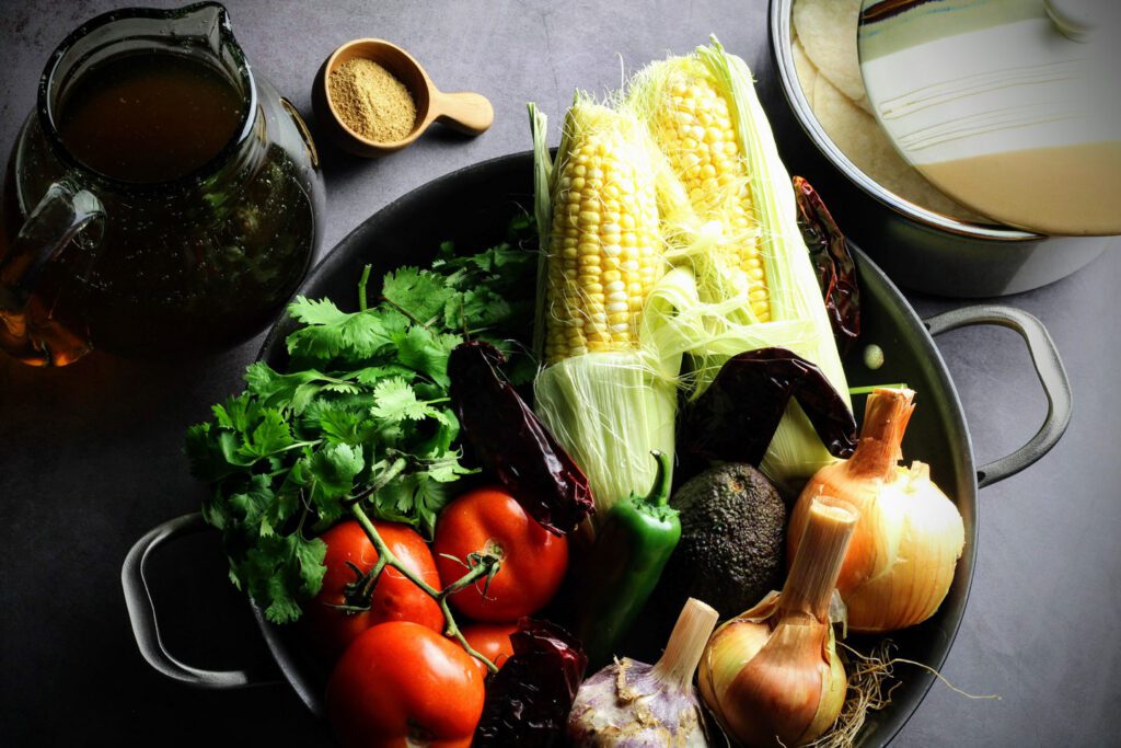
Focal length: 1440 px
<question>Grasp planning: width of the corn husk at pixel (728,280)? [centimeters] No need to be exact. Number only.</question>
<answer>6</answer>
<question>open gripper how much for the small wooden bowl at pixel (415,82)? [centimeters] No need to be exact. Number only.</question>
<answer>5</answer>
<question>Set the gripper width for the green jalapeno pepper at pixel (626,565): how wide is it? [centimeters] No need to be exact. Number only.</question>
<answer>3</answer>
<question>From the camera's point of view, which is nearer: the small wooden bowl at pixel (415,82) or the dried dark chili pepper at pixel (515,440)?</question>
<answer>dried dark chili pepper</answer>
